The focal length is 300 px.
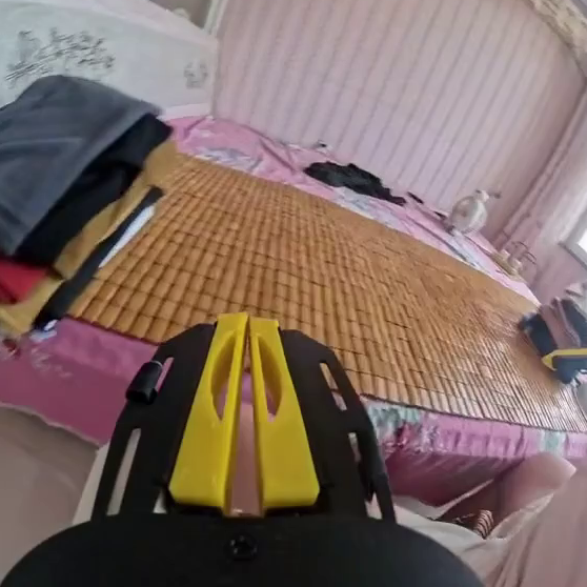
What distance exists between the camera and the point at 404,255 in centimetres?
106.4

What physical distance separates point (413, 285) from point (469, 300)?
1.046 ft

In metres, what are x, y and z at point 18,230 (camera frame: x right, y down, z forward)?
(-0.325, -0.084, 0.255)

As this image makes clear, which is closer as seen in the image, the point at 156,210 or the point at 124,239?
the point at 124,239

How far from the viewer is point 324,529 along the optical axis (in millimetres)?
47

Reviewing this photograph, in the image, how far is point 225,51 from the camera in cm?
177.2

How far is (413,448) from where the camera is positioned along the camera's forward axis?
467 millimetres

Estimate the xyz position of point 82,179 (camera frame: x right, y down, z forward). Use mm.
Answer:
(-283, -164, 327)

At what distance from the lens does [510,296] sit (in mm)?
1368

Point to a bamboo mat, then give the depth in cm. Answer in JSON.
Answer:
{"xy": [292, 262], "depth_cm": 70.5}

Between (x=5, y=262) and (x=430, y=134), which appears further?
(x=430, y=134)

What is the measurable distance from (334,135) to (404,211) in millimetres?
977

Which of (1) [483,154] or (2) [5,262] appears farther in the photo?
(1) [483,154]

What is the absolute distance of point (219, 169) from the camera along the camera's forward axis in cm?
106.8

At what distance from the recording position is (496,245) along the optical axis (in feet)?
8.123

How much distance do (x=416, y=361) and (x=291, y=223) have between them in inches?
20.59

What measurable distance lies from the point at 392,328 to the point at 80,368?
0.611 metres

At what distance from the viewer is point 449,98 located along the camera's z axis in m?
1.926
